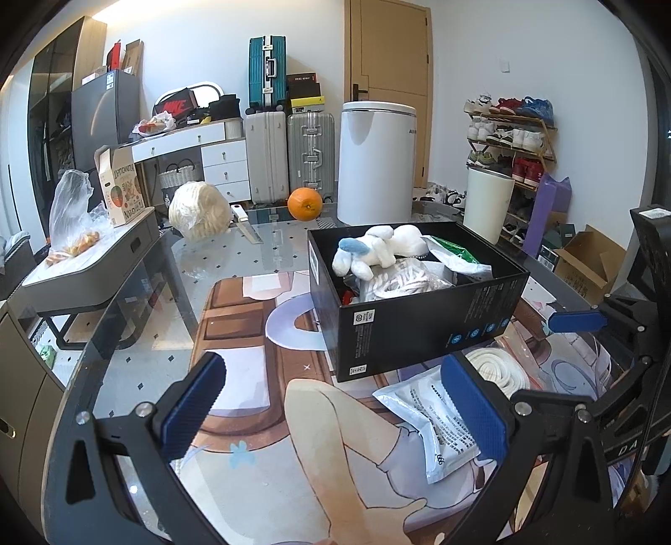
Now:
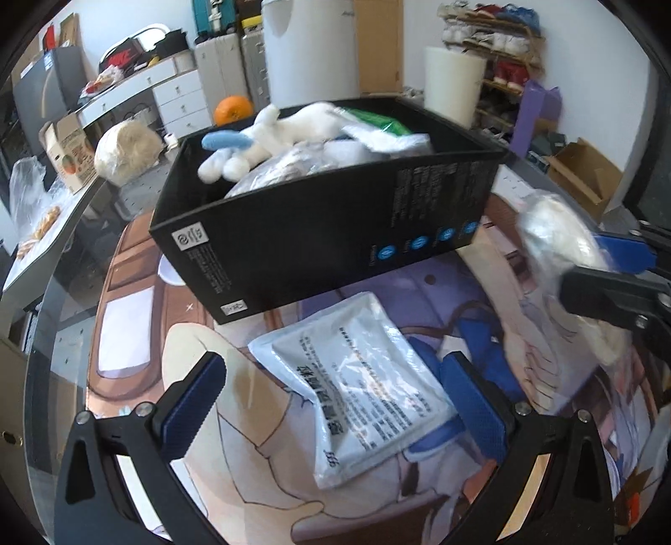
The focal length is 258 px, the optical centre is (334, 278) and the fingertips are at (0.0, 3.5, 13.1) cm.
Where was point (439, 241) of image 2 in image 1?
[485, 332]
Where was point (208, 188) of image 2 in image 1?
[335, 278]
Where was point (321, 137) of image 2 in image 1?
[413, 254]
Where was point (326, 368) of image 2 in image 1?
[426, 409]
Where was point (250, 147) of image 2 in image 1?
[367, 254]
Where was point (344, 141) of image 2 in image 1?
[434, 262]
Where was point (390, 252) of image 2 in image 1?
[458, 338]
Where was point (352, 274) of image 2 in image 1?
[434, 352]
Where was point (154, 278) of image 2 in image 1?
[262, 339]
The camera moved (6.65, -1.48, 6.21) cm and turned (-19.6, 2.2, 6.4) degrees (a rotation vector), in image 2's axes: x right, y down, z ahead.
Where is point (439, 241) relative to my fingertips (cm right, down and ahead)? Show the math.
Same point in image 1: (485, 332)
Lens distortion: too large to triangulate
Depth by eye ≈ 14.7 cm
Right of the camera ≈ 6.4 cm
Down from the camera ≈ -2.3 cm
Offset = (right, down, depth) − fingertips = (6.4, -2.3, 14.7) − (0.0, 3.5, 13.1) = (6.4, -5.8, 1.6) cm
Is that point where the fingertips would close? no
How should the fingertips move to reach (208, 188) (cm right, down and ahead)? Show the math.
Same point in image 1: (335, 278)
Lens distortion: too large to triangulate
Depth by eye ≈ 14.6 cm
Right of the camera ≈ -8.2 cm
Down from the camera ≈ -5.9 cm
Offset = (right, down, depth) − fingertips = (-8.2, -5.9, 14.6) − (0.0, 3.5, 13.1) = (-8.2, -9.4, 1.5) cm
Is that point where the fingertips would close? no
